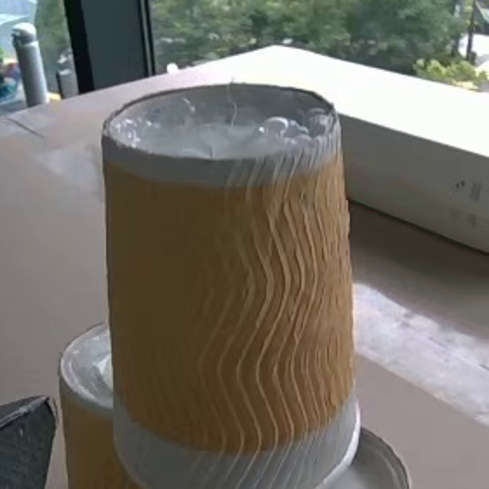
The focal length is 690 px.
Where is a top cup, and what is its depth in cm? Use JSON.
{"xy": [228, 260], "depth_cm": 13.7}
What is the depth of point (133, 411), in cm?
16.3
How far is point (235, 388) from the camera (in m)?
0.148
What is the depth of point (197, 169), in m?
0.130
